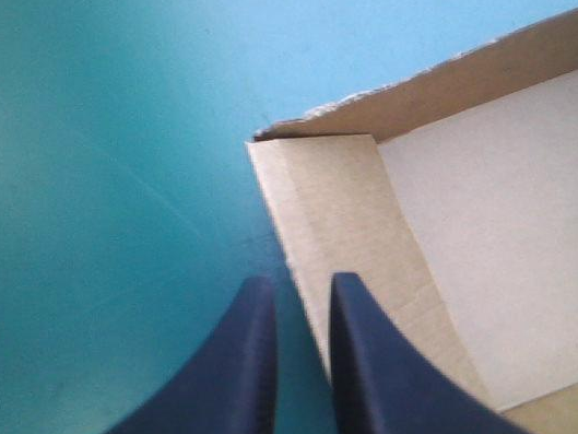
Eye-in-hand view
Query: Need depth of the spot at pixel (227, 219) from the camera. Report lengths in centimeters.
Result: approx. 35.8 centimeters
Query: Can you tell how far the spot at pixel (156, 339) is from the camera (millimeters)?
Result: approx. 354 millimeters
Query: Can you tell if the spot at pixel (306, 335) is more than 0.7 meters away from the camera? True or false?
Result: false
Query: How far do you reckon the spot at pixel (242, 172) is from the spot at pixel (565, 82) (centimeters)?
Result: approx. 21.4 centimeters
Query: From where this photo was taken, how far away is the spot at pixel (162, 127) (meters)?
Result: approx. 0.366 meters
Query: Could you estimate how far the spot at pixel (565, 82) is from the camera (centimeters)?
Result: approx. 33.5 centimeters
